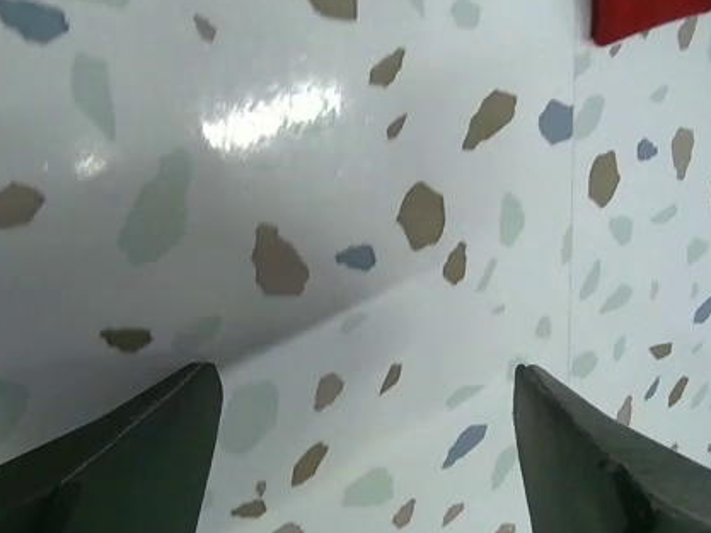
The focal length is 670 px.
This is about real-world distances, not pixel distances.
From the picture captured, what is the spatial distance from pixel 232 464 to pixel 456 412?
0.075 m

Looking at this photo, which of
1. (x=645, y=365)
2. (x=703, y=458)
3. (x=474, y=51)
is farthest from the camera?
(x=703, y=458)

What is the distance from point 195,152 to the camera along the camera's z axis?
5.19 inches

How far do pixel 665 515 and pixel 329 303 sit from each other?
106 mm

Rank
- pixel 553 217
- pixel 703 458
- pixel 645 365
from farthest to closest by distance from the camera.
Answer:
pixel 703 458 > pixel 645 365 > pixel 553 217

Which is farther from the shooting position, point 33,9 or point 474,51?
point 474,51

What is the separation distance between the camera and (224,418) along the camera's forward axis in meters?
0.161

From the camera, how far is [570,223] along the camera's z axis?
20.3 cm

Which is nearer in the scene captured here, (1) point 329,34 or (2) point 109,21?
(2) point 109,21

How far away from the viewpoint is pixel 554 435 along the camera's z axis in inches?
4.34

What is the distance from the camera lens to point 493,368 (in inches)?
8.29

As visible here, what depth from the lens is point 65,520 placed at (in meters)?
0.082

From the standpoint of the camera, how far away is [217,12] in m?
0.124

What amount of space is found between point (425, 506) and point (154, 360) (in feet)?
0.382

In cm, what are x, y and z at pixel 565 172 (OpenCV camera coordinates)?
(6.2, -2.8, 19.3)

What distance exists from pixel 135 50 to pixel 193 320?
57 mm

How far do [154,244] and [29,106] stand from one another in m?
0.034

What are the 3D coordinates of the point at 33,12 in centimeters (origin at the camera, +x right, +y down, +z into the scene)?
(-5.1, -4.1, 10.9)

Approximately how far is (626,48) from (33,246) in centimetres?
16.1

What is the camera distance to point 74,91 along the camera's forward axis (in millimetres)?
117

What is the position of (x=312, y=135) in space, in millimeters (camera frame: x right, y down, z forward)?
(-9, -28, 144)

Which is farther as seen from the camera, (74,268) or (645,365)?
(645,365)

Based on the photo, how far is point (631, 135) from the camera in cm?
20.2
